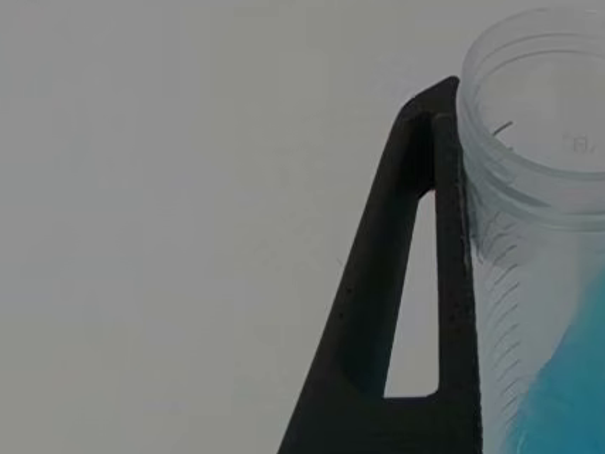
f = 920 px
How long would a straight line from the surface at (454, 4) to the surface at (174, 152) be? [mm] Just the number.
133
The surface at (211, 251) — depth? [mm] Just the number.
364
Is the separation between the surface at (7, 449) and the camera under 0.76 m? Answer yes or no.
Yes.
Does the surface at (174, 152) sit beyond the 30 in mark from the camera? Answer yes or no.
No.
